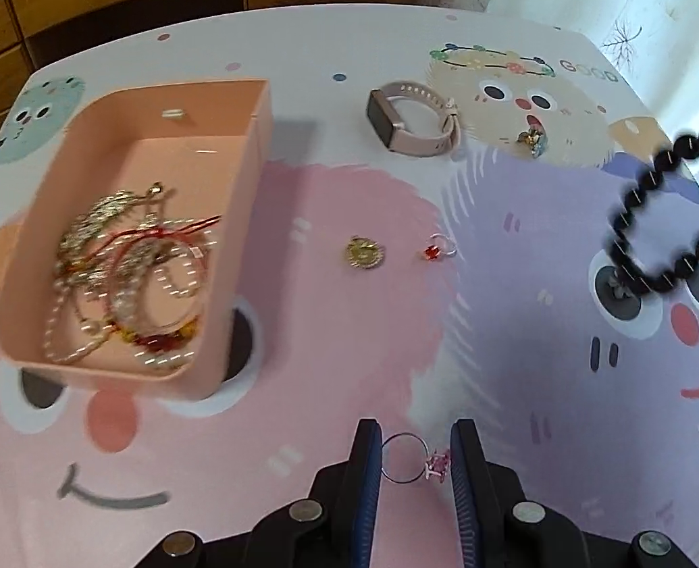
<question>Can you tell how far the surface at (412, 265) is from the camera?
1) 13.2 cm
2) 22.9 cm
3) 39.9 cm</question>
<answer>2) 22.9 cm</answer>
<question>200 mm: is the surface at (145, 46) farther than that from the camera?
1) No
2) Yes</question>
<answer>2) Yes</answer>
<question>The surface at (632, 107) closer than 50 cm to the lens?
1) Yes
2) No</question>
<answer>1) Yes</answer>
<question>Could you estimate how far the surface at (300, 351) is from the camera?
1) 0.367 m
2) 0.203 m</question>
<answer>2) 0.203 m</answer>
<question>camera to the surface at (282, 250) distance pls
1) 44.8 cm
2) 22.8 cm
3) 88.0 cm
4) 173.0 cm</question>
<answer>2) 22.8 cm</answer>
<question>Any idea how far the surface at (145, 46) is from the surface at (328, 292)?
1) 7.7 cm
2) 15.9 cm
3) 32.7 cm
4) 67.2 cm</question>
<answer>3) 32.7 cm</answer>
